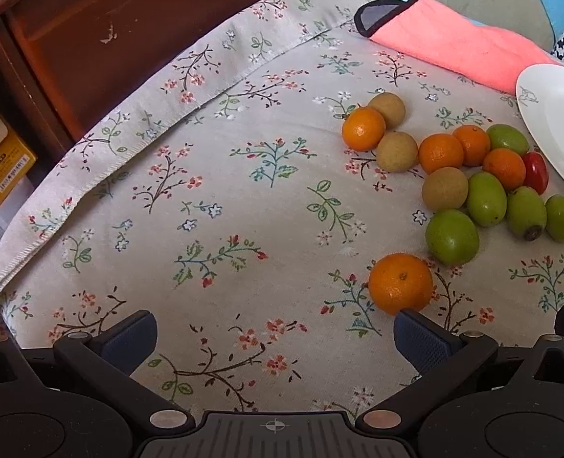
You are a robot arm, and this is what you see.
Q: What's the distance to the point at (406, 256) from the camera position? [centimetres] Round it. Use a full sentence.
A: From the lens, the point at (406, 256) is about 18 centimetres away.
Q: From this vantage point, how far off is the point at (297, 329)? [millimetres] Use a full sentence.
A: The point at (297, 329) sits 191 millimetres from the camera.
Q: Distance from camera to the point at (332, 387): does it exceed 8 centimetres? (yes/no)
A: yes
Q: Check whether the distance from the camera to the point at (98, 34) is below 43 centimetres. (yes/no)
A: yes
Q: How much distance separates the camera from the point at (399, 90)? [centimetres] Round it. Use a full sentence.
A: The point at (399, 90) has a depth from the camera of 29 centimetres.
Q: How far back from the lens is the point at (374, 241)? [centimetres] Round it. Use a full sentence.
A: From where the picture was taken, the point at (374, 241) is about 21 centimetres away.
